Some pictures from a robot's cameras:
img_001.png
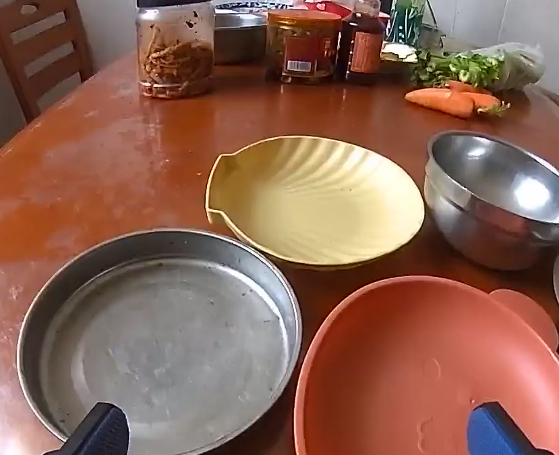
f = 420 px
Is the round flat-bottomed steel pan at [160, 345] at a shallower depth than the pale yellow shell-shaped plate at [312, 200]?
Yes.

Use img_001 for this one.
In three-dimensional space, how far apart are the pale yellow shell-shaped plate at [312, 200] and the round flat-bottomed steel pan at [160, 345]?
Straight line: 0.156 metres.

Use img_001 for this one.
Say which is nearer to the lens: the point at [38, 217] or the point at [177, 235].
Going with the point at [177, 235].

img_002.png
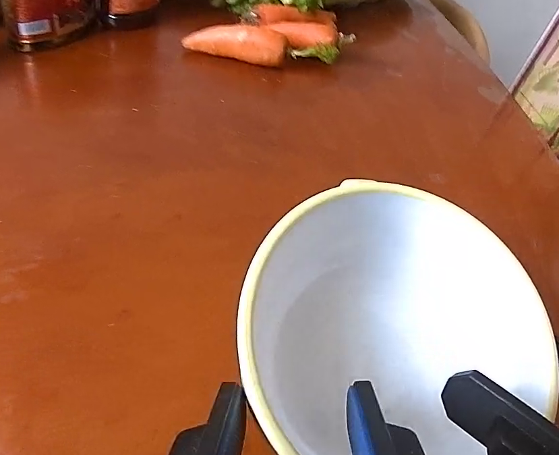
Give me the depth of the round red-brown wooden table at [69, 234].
Its depth is about 0.214 metres.

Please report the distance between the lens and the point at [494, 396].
0.101 metres or so.

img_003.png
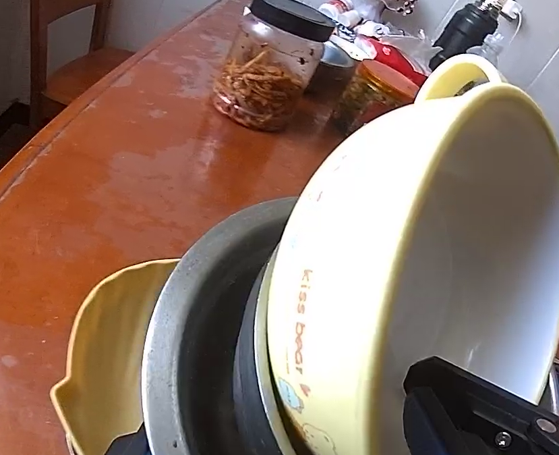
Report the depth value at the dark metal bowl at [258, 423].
Roughly 0.090 metres from the viewpoint.

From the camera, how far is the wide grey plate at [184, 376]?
Approximately 0.093 metres.

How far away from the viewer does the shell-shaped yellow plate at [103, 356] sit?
Close to 0.174 metres.

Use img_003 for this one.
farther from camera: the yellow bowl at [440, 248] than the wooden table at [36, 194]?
No.

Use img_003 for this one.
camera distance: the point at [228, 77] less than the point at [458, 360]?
No.

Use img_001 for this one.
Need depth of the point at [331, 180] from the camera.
Somewhere near 0.326 metres.

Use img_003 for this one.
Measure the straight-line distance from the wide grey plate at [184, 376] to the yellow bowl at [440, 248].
Estimated: 0.097 metres.

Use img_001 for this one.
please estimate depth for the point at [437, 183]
It's about 0.240 metres away.

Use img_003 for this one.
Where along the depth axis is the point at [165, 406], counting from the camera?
About 0.086 metres.

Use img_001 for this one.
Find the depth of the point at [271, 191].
It's about 0.311 metres away.

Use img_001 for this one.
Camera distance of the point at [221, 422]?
Somewhere near 0.166 metres.

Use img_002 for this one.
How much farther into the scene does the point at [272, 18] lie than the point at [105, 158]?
The point at [272, 18] is farther by 0.107 metres.

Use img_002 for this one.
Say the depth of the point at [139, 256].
About 0.214 metres from the camera.

